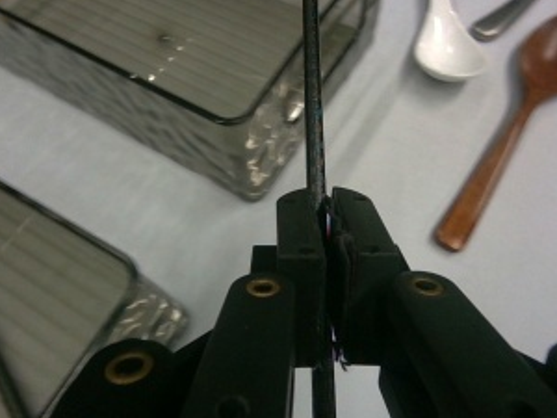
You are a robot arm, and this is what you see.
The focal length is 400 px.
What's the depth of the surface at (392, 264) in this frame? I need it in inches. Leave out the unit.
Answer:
3.1
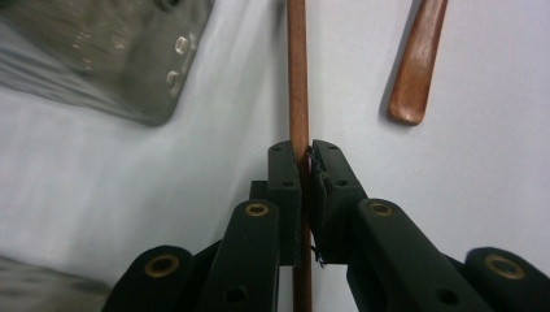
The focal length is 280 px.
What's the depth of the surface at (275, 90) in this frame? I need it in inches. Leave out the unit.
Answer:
5.2
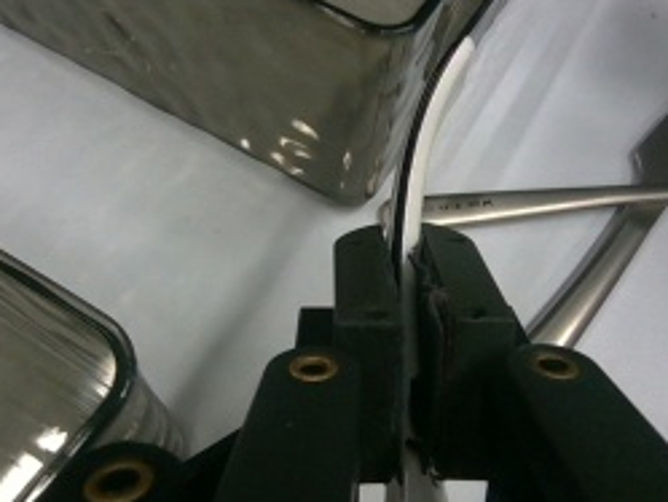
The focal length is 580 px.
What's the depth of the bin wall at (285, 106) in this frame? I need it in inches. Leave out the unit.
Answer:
6.7
